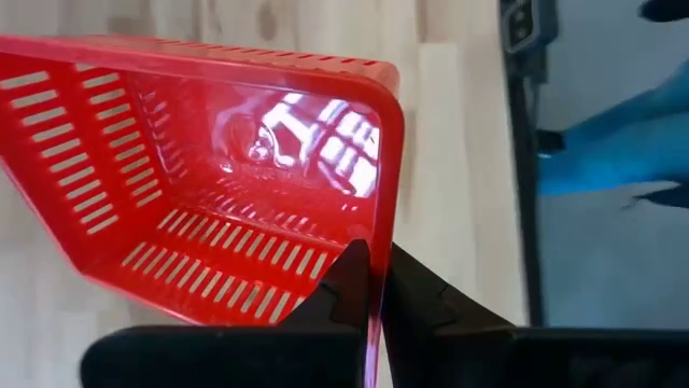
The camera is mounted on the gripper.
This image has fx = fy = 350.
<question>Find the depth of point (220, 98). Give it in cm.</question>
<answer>15.4 cm</answer>
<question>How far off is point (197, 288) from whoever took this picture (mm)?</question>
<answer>157 mm</answer>
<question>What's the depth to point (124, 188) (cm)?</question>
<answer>16.9 cm</answer>
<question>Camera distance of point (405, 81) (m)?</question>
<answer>0.364 m</answer>
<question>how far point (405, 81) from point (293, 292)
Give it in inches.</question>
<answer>11.0 in</answer>
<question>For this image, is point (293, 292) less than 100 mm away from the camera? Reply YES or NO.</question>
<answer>NO</answer>
